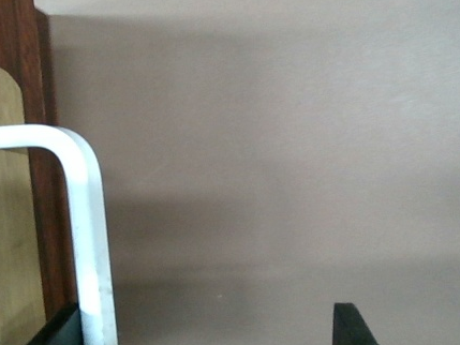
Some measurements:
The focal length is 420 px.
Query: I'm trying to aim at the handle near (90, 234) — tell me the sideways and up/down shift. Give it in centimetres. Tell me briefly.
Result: Shift it 3.8 cm left and 4.4 cm up.
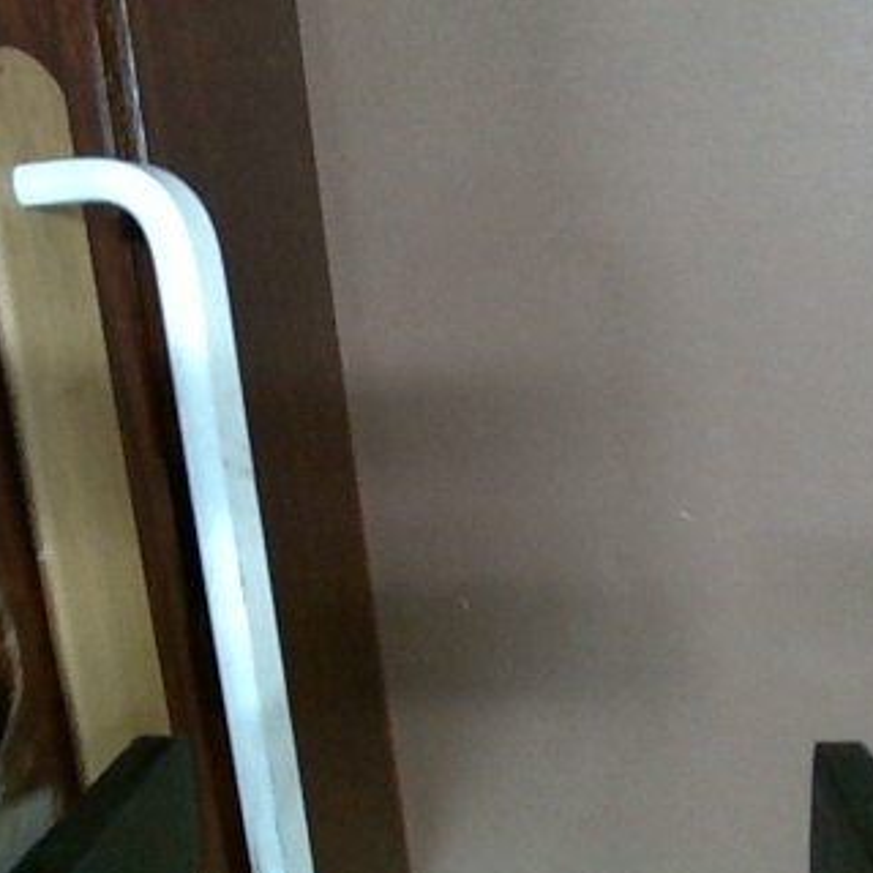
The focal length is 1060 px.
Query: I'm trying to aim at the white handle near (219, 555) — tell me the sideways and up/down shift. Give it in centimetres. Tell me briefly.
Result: Shift it 5.3 cm left and 3.2 cm up.
